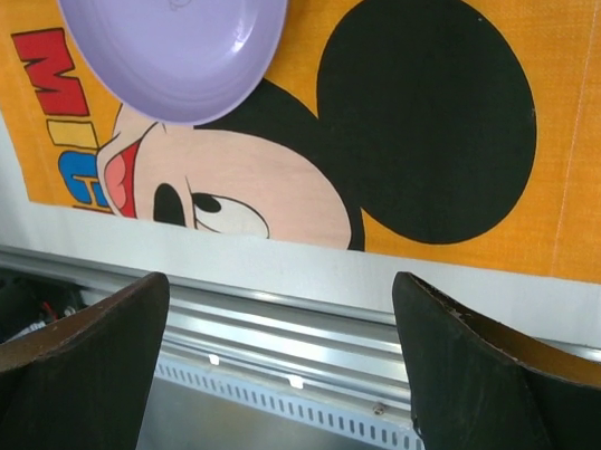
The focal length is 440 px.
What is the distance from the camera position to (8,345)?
0.081 meters

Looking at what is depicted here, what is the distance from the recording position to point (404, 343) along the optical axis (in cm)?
13.7

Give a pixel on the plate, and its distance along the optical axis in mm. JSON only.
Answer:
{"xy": [170, 25], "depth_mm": 317}

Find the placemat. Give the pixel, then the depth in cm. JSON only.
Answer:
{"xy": [559, 114], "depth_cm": 24.4}

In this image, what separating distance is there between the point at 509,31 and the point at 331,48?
4.10 inches

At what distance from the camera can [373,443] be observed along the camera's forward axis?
427 millimetres

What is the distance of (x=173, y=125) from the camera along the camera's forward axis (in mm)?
361

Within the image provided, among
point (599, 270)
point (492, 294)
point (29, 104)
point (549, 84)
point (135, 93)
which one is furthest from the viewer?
point (29, 104)

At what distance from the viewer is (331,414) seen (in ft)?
1.425

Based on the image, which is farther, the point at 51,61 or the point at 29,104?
the point at 29,104

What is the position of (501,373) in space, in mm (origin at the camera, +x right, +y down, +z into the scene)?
(35, 26, 77)

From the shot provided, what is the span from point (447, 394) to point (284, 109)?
0.248m

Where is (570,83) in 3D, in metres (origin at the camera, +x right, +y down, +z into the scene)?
(0.145, -0.076, 0.235)

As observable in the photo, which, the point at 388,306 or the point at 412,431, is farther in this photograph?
the point at 412,431

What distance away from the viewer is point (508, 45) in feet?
0.786

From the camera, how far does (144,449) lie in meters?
0.646

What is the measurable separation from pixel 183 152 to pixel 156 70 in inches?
2.68

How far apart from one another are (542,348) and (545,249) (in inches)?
8.76

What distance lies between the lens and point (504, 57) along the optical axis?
243 millimetres
